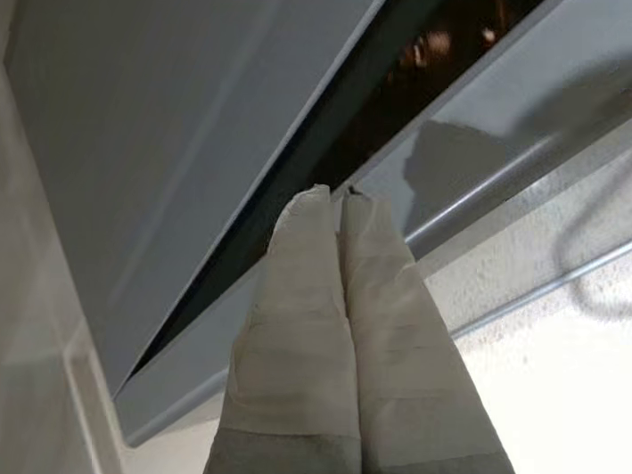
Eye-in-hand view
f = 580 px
At what distance from the camera does the point at [137, 3] appear (mm)? Roughly is fine. Tell me briefly.
=> About 273 millimetres from the camera.
At what distance from the camera does the point at [92, 160] appear (mm)? Roughly is fine. Tell me briefly.
=> About 342 millimetres from the camera.
At what distance from the camera does the point at [108, 184] appear (mm)? Roughly is fine. Tell me briefly.
=> About 325 millimetres from the camera.
At what distance from the camera does the point at [46, 28] appear (mm)? Roughly is fine. Tell me briefly.
=> About 392 millimetres from the camera.
